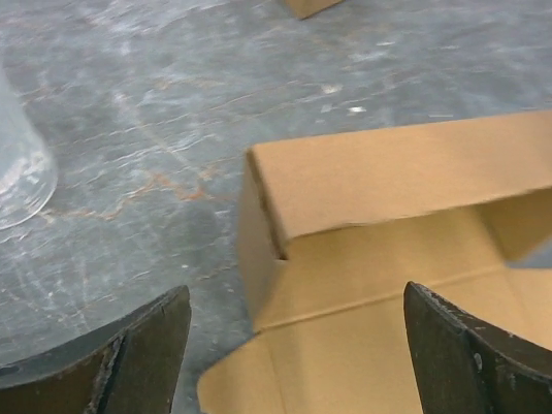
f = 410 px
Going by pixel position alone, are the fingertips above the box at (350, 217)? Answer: nope
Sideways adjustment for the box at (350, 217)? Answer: right 21 mm
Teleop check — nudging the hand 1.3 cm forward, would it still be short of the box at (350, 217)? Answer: yep
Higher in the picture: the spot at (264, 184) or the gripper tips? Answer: the spot at (264, 184)
